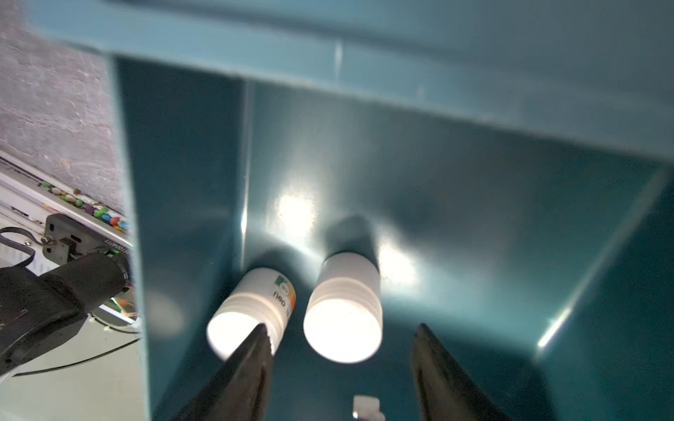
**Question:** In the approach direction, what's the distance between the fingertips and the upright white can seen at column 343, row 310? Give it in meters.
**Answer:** 0.010 meters

